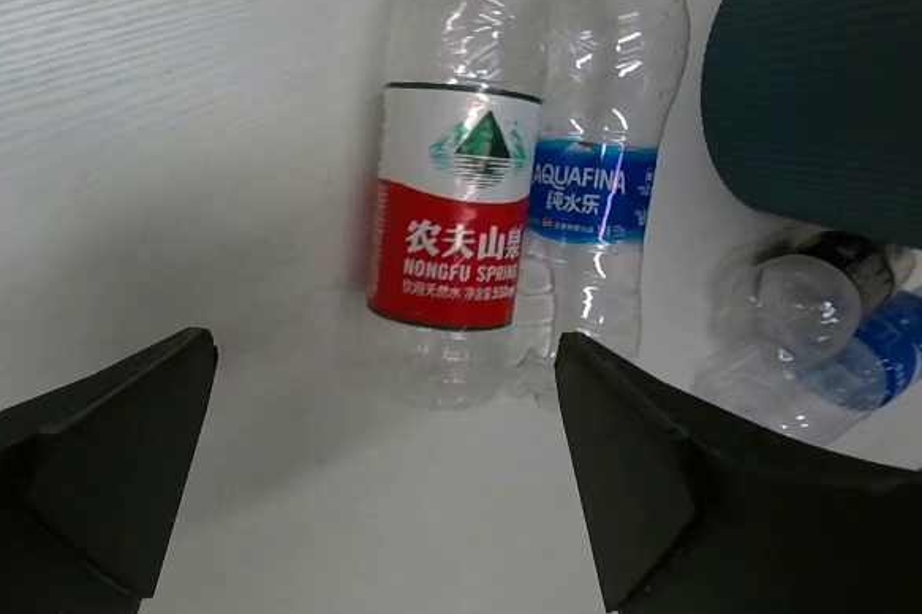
Distance from the claw tips to the bottle @ (x=470, y=24) is estimated at 13.9 centimeters.
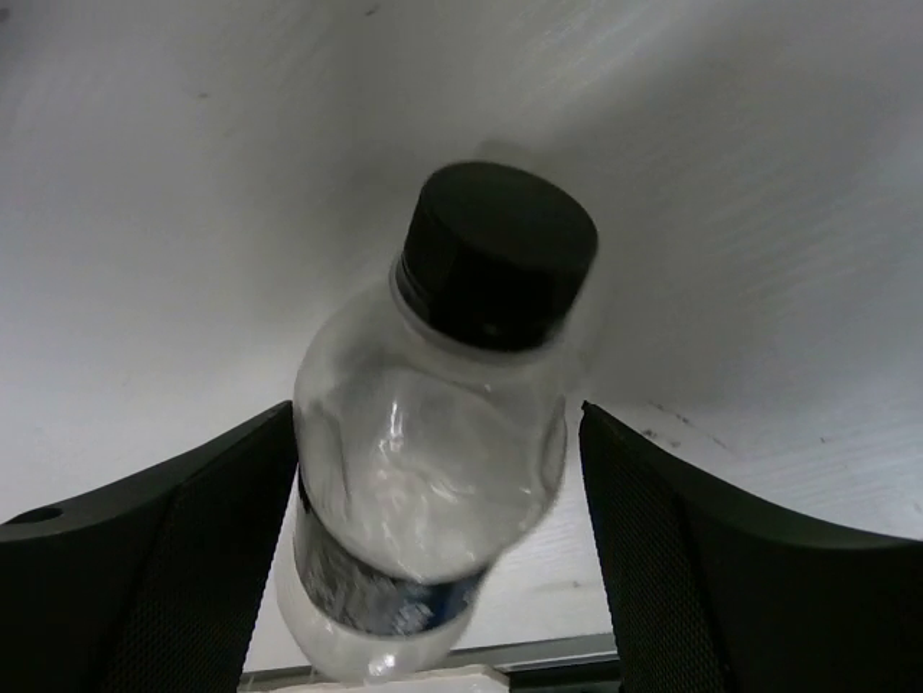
Distance from the claw tips to the bottle is estimated at 4.1 centimeters.
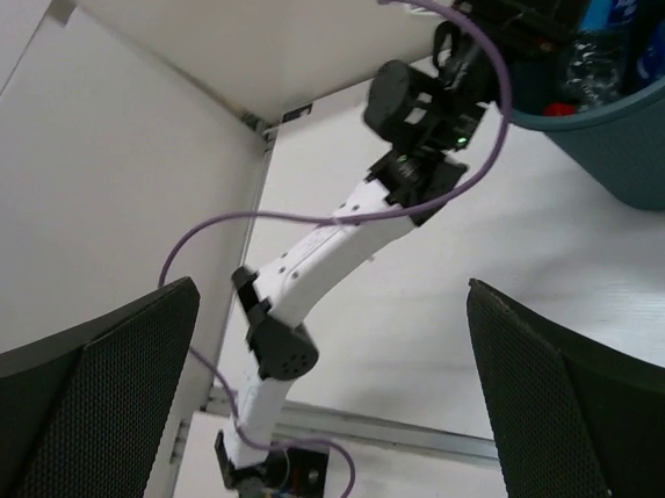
Distance from the claw tips to the bin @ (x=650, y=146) is estimated at 40.9 centimeters.
